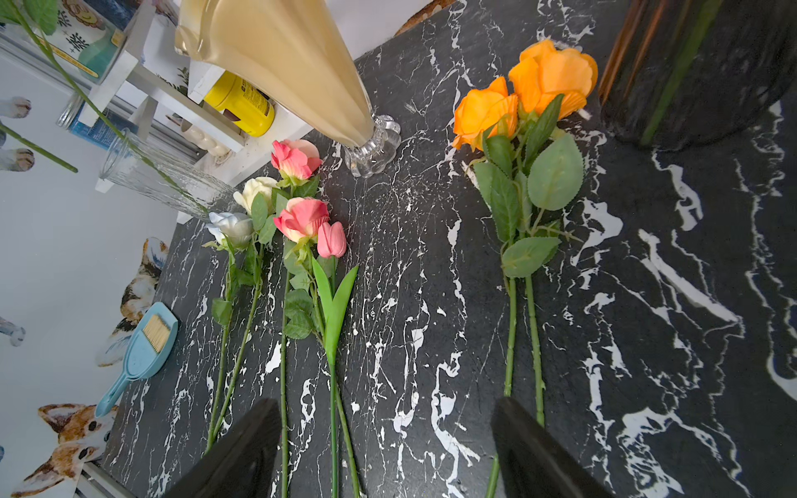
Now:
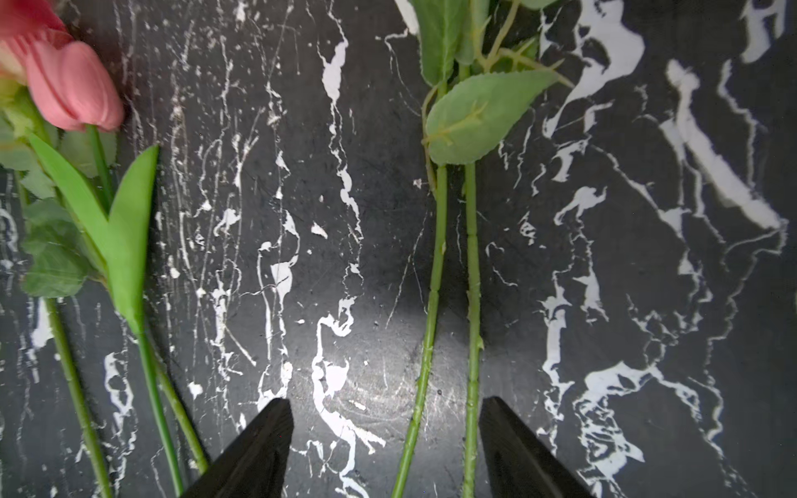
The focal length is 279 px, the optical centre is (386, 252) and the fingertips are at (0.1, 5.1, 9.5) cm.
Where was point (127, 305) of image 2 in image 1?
[330, 346]
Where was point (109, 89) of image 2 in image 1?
[344, 240]
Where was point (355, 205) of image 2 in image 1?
[463, 298]
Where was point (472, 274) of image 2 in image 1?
[534, 340]
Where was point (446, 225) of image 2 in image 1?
[516, 310]
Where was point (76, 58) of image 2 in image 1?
[336, 228]
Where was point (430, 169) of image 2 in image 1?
[505, 280]
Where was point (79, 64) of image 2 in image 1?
[337, 230]
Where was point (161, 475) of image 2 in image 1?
[322, 470]
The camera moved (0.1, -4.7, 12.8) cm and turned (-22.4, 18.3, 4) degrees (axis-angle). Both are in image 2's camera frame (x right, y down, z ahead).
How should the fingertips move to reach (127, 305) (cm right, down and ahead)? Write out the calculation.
Match in image 1: (330, 346)
Lens distortion: small
With the camera's turn undone = (330, 346) rotated by (22.4, -18.3, -4) degrees = (236, 244)
Disparity in x = 236 - 127 = 109 px
Pixels from centre = 236 - 386 = -150 px
Depth = (focal length * move right - pixels from centre * move ahead) / disparity = (279 * 0.1 - (-150) * 12.8) / 109 = (27.9 - (-1920)) / 109 = 1947.9 / 109 = 17.9 cm
Right of the camera ≈ -16.7 cm
Down from the camera ≈ 3.2 cm
Offset = (right, down, depth) - fingertips = (-16.7, 3.2, 17.9) - (0.1, 5.1, 9.5) = (-16.8, -1.9, 8.4) cm
Between the fingers? no
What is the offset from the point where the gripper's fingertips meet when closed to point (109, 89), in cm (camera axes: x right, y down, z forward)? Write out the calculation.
Match in image 1: (344, 240)
Lens distortion: small
With the camera's turn undone = (344, 240) rotated by (22.4, -18.3, -4) degrees = (228, 121)
Disparity in x = 228 - 109 = 119 px
Pixels from centre = 228 - 386 = -158 px
Depth = (focal length * move right - pixels from centre * move ahead) / disparity = (279 * 0.1 - (-158) * 12.8) / 119 = (27.9 - (-2022.4)) / 119 = 2050.3 / 119 = 17.2 cm
Right of the camera ≈ -17.1 cm
Down from the camera ≈ -9.4 cm
Offset = (right, down, depth) - fingertips = (-17.1, -9.4, 17.2) - (0.1, 5.1, 9.5) = (-17.2, -14.5, 7.7) cm
Between the fingers? no
